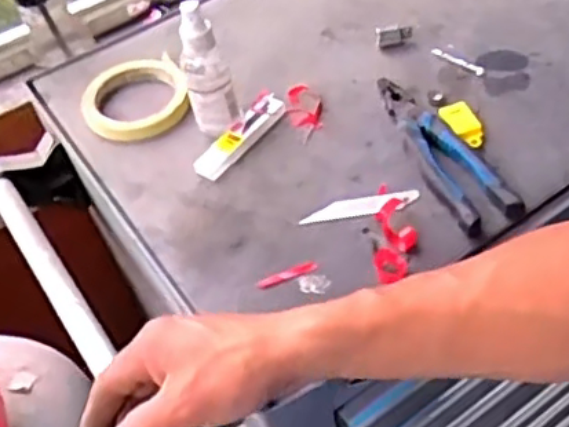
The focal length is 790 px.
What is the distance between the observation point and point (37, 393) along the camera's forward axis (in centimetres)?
70.5

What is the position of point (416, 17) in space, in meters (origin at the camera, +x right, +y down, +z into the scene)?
(0.137, -0.204, 0.801)

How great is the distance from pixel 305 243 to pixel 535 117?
24.5 centimetres

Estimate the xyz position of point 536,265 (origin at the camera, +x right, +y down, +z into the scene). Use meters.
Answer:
(0.146, 0.030, 0.449)

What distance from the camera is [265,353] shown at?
0.449 m

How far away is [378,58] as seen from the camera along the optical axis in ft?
2.540

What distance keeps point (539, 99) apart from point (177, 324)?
41.2 centimetres

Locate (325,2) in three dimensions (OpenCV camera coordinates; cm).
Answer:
(4.4, -22.4, 82.6)

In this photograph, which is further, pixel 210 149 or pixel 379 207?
pixel 210 149

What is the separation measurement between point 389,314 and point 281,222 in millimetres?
216

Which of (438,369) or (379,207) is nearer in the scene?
(438,369)

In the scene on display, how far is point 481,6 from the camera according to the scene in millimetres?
797

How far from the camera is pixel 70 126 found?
2.482ft

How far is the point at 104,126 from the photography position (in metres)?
0.743

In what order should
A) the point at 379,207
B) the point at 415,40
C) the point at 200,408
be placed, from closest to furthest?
the point at 200,408 < the point at 379,207 < the point at 415,40

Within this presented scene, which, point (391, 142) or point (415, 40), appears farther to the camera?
point (415, 40)

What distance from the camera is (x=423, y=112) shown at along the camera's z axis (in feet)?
2.284

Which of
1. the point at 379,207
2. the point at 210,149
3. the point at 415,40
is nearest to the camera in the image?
the point at 379,207

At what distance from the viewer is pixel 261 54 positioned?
2.533 feet

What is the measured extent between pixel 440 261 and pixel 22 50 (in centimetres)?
52.6

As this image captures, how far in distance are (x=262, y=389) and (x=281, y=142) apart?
31.0 cm

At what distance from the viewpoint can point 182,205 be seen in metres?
0.681

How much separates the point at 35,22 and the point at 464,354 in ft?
1.931
